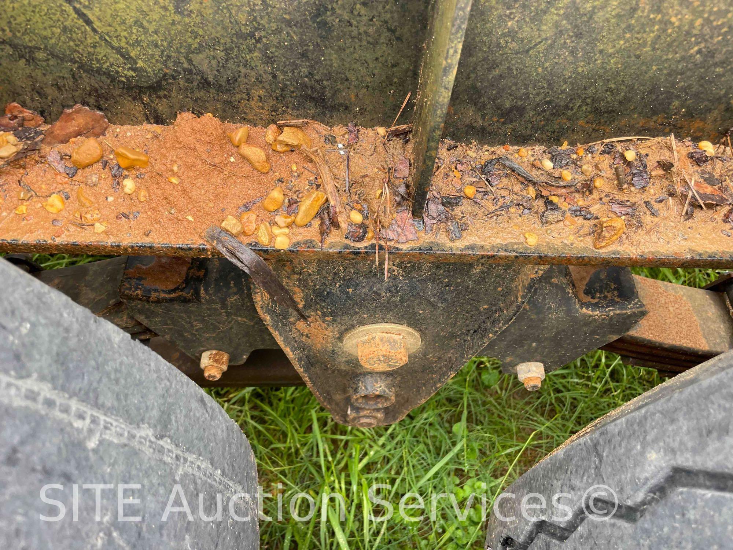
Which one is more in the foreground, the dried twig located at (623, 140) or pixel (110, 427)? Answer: Pixel (110, 427) sits closer.
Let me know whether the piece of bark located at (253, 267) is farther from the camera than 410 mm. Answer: yes
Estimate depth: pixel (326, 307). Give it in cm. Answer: 76.1 cm from the camera.
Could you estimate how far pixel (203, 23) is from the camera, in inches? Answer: Around 24.5 in.
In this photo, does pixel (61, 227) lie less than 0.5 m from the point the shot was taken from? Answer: no
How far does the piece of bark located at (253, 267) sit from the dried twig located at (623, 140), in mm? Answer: They're about 415 mm apart.
